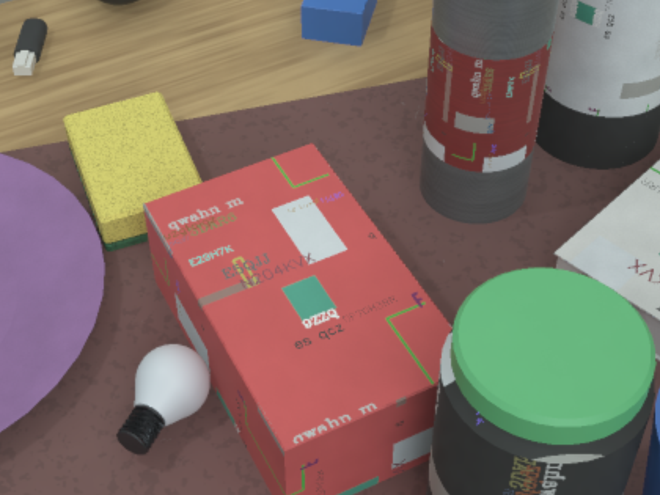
How far does the camera sit from the surface at <183, 294>?
A) 22.3 inches
B) 10.6 inches
-> A)
How far is it from the surface at <470, 10> over to the box at pixel <302, 326>?
A) 6.6 inches
B) 4.0 inches
-> A)
For my depth test, please say which of the surface at <368, 200> and the surface at <16, 371> is the farther object.
A) the surface at <368, 200>
B) the surface at <16, 371>
-> A)
